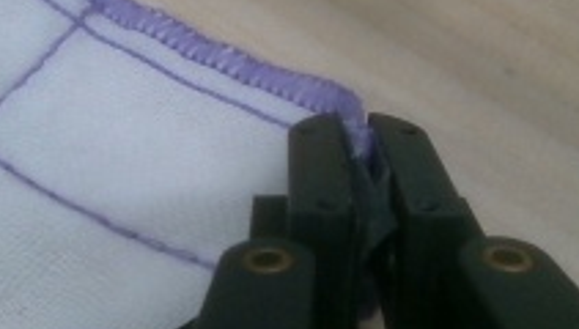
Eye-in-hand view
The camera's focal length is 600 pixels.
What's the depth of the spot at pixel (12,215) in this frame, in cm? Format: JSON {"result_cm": 9.8}
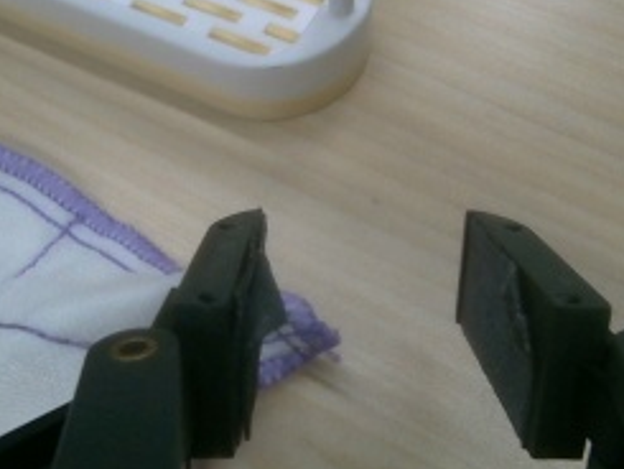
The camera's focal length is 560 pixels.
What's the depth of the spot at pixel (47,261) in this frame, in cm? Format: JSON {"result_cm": 16.2}
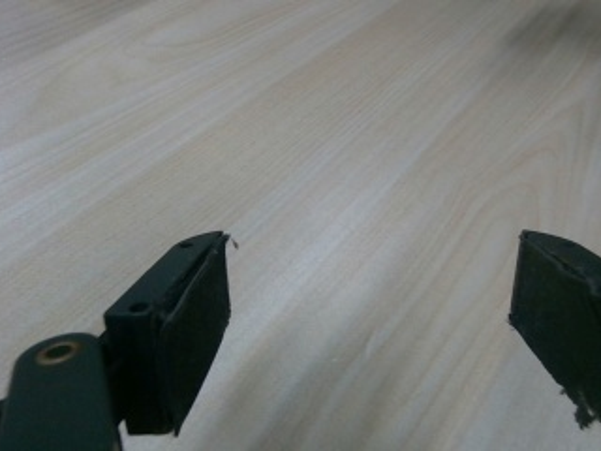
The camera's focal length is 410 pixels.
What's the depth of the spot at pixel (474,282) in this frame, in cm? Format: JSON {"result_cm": 14.7}
